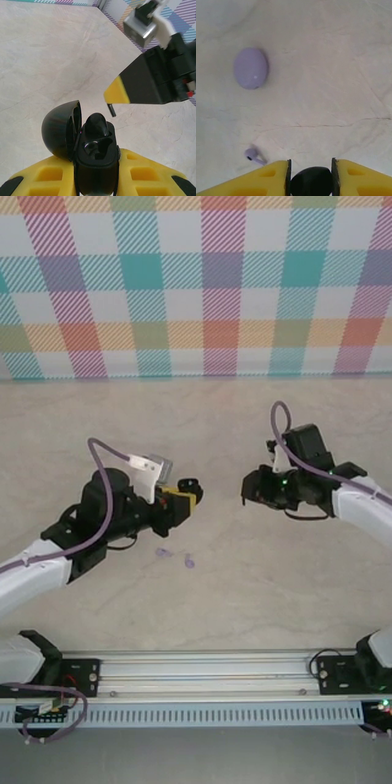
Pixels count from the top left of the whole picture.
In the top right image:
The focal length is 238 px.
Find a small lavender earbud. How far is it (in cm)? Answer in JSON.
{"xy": [255, 155], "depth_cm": 29.3}
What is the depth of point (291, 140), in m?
0.260
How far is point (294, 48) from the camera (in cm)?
25.1
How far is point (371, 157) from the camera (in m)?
0.203
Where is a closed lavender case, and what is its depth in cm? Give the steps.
Position in the image: (251, 67)
Edge pixels: (251, 47), (251, 89)
Apparent span = 89 - 47 = 42 px
True span ≈ 4.8 cm
Distance from the camera = focal length · true span / apparent span = 238 · 4.8 / 42 = 27.2 cm
